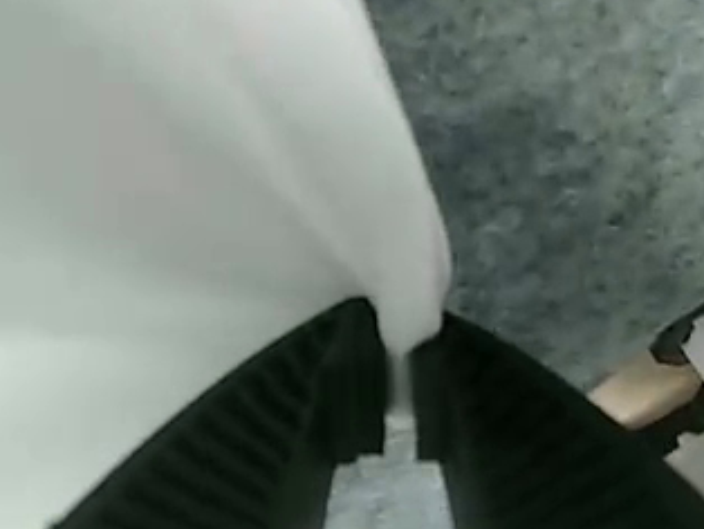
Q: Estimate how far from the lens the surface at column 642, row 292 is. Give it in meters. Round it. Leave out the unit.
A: 0.17
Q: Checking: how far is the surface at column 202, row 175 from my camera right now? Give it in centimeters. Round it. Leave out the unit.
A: 11
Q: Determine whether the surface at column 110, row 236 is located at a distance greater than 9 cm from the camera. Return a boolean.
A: true
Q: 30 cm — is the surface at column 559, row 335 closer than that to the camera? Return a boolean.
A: true
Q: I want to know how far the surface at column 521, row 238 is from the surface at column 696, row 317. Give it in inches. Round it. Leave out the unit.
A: 2
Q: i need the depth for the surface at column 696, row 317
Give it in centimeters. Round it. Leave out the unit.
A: 18
